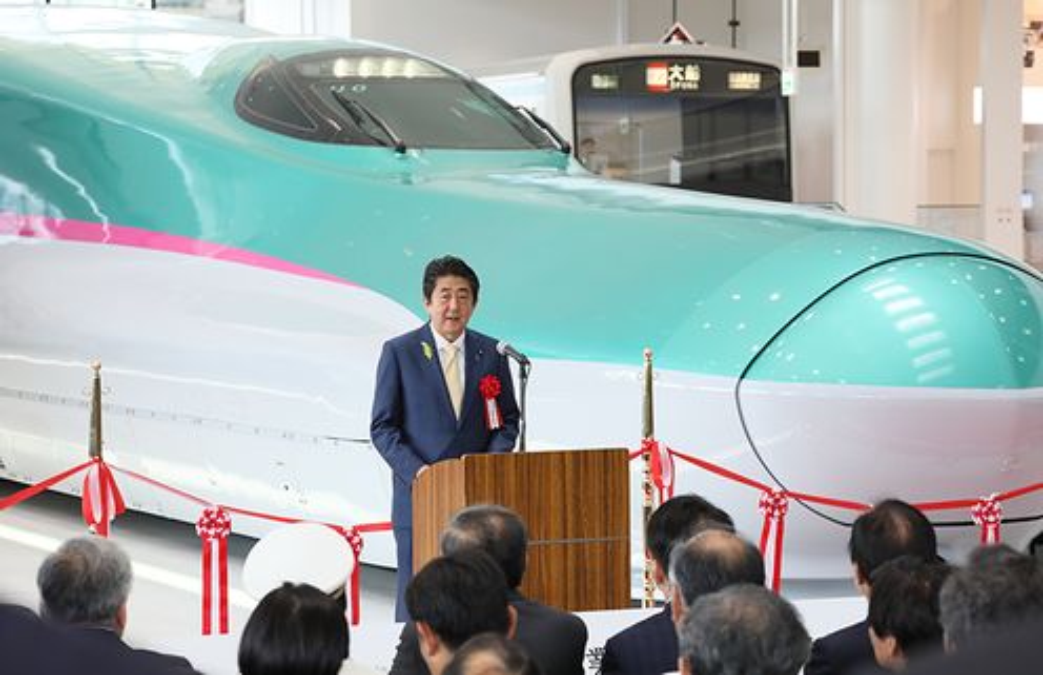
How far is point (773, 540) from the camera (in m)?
11.695
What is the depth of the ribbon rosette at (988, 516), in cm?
1185.2
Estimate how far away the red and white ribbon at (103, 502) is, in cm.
1265.6
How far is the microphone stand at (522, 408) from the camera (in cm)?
1086.3
